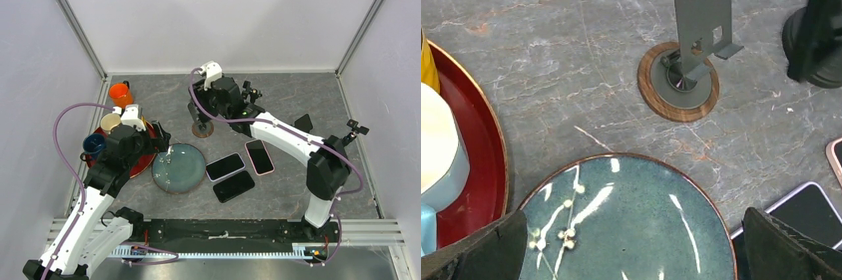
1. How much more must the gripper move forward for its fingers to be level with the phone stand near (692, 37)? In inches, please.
8.8 inches
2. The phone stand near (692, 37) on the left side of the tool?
No
